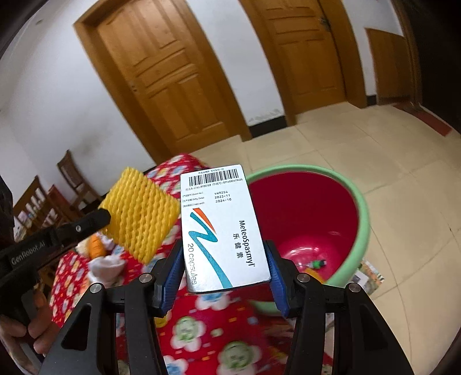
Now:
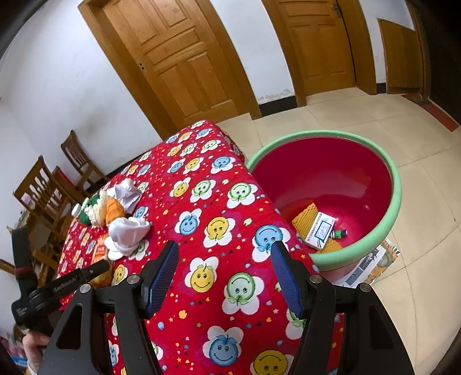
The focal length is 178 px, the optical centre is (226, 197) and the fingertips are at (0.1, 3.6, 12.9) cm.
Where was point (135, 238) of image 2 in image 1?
[111, 275]
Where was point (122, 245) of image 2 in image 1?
[100, 280]
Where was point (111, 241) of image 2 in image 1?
[92, 275]
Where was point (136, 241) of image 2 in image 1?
[112, 277]
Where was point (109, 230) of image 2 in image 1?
[90, 266]
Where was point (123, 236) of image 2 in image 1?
[100, 273]
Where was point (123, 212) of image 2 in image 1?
[104, 249]
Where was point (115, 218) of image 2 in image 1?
[97, 253]
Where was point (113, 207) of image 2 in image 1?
[96, 244]
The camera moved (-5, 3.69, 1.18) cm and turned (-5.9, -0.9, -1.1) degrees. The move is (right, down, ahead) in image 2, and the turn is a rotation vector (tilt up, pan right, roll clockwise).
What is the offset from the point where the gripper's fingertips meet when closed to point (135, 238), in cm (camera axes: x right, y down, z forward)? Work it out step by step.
Match in image 1: (111, 275)
Lens distortion: too large to triangulate
Depth: about 20.6 cm
Right of the camera: about -11.9 cm
Down from the camera: about 5.4 cm
Offset = (right, down, depth) - fingertips = (-11.9, 5.4, 20.6) - (0.1, 3.6, 12.9) = (-12.0, 1.8, 7.7) cm
Between the fingers? no
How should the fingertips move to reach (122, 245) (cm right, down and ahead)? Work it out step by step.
Match in image 1: (100, 280)
Lens distortion: too large to triangulate
Depth: about 19.8 cm
Right of the camera: about -13.7 cm
Down from the camera: about 6.2 cm
Offset = (right, down, depth) - fingertips = (-13.7, 6.2, 19.8) - (0.1, 3.6, 12.9) = (-13.8, 2.6, 6.9) cm
Between the fingers? no
